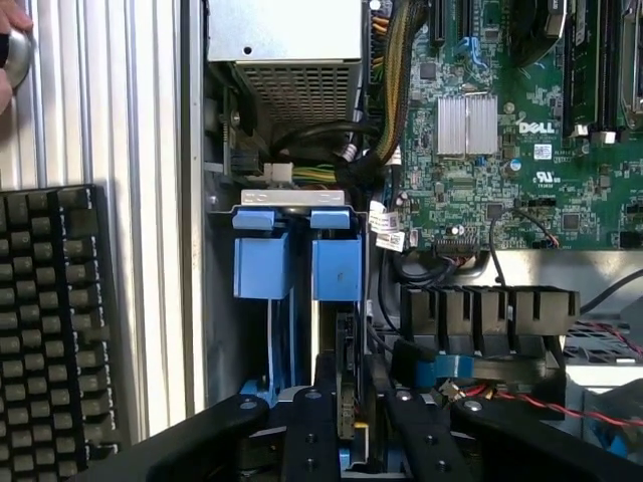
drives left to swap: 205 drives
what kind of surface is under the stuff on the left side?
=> ridged, light metallic-looking surface
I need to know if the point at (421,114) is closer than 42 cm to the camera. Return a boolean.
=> True
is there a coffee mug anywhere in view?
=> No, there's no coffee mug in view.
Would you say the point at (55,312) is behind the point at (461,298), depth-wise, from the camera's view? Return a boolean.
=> True
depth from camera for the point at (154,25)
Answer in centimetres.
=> 33.0 cm
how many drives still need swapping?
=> There are 205 drives left to swap.
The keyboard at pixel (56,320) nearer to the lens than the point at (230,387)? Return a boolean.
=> False
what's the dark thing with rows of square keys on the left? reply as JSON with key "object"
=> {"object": "keyboard"}
